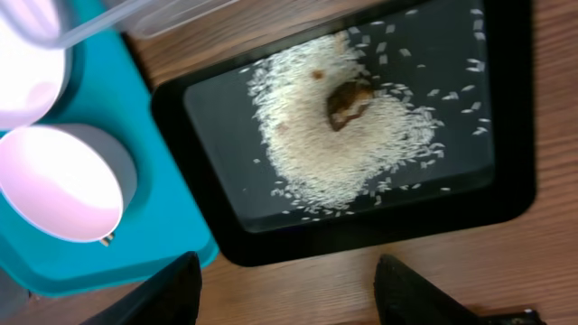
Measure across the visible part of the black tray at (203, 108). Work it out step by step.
Physical size ≈ 27.1 cm
Edge pixels: (176, 160), (531, 96)
Apparent size = √((531 − 176)² + (160 − 96)²) = 361 px
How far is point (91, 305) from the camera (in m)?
0.410
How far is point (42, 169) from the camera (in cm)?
29.1
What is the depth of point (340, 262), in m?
0.323
